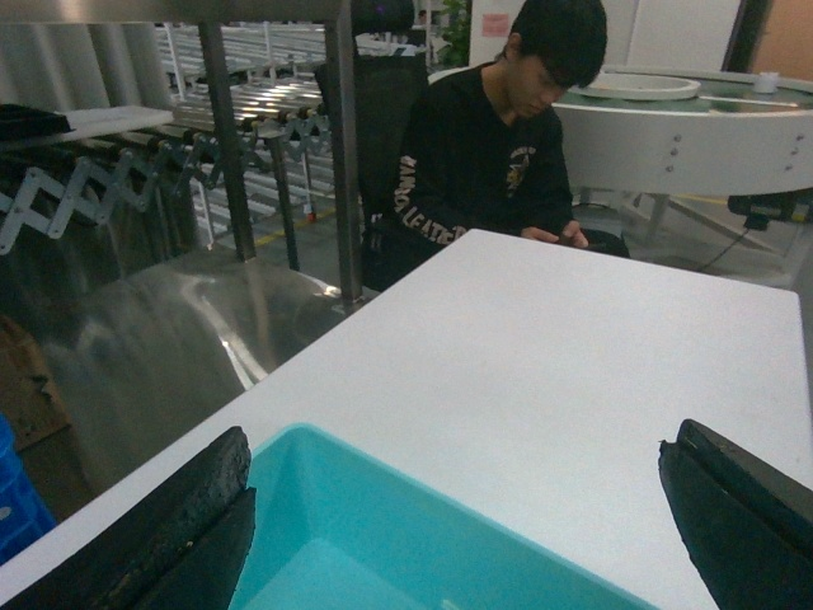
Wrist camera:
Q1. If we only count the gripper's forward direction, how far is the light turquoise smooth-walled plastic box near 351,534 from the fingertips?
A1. Close to 0.139 m.

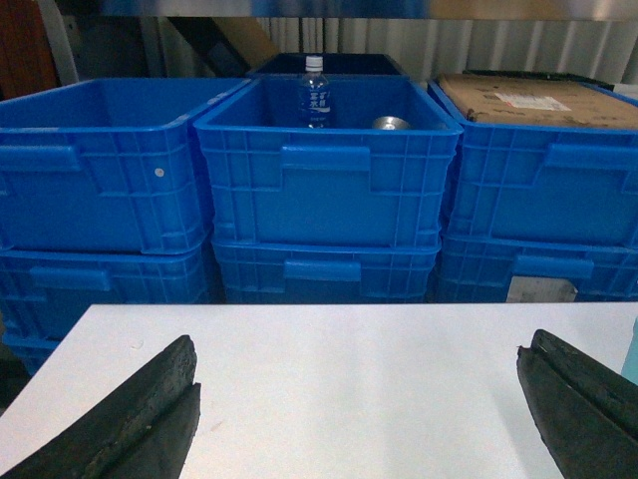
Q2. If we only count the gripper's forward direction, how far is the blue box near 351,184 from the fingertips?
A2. Close to 0.383 m.

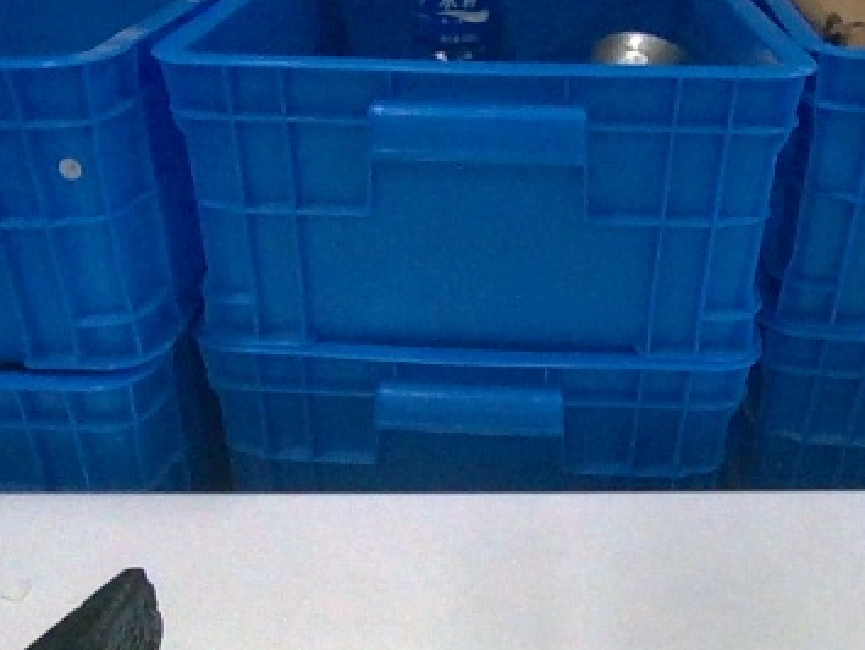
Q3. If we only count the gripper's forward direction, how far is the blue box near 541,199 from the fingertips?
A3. Close to 0.384 m.

